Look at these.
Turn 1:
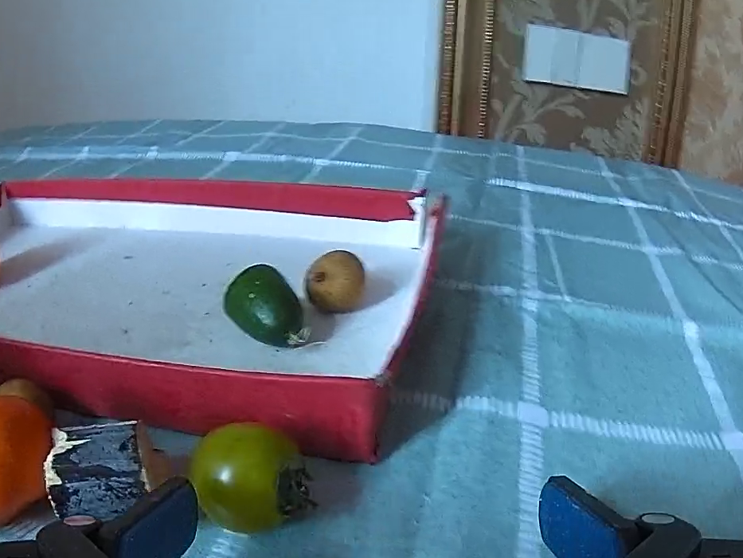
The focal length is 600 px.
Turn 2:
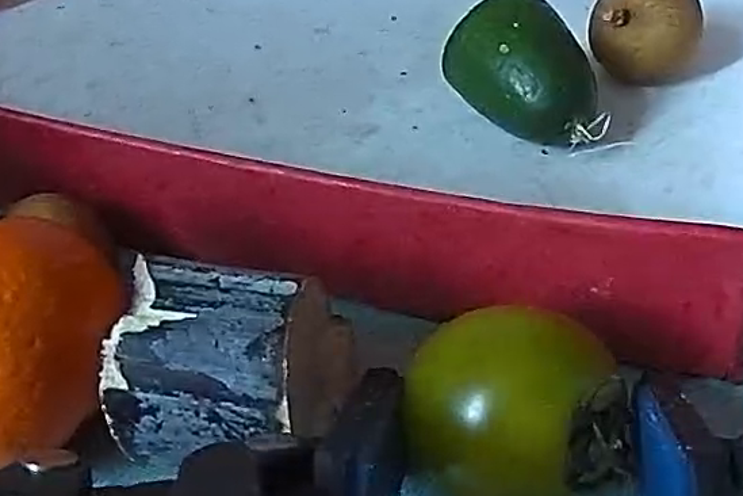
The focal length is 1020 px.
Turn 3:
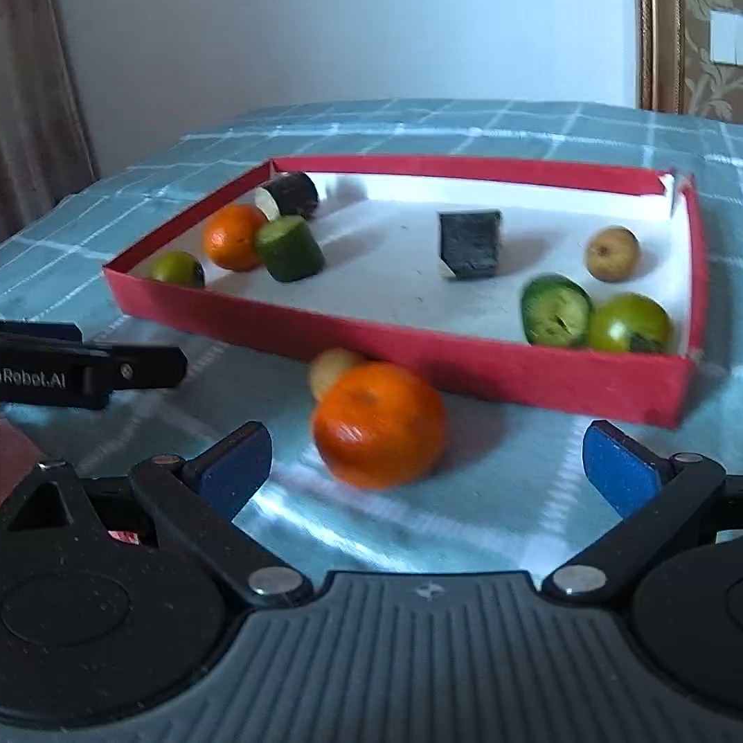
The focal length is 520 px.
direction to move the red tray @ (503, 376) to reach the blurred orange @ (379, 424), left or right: left
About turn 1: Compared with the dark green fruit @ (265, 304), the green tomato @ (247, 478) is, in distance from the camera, closer.
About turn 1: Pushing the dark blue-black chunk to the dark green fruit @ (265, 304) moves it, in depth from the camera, farther
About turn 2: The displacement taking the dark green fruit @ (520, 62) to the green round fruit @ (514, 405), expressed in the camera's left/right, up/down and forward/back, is 0.00 metres left, 0.06 metres down and 0.09 metres back.
